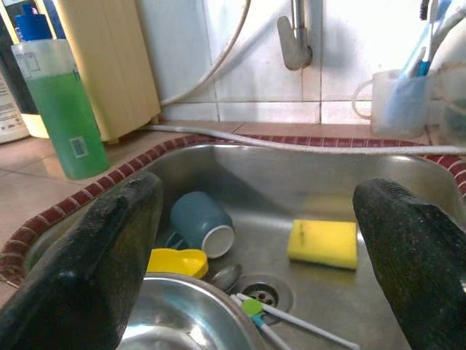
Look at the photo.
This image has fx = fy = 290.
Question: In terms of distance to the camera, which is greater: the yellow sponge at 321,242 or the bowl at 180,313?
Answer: The yellow sponge is farther.

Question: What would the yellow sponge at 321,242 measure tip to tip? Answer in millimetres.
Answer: Around 94 mm long.

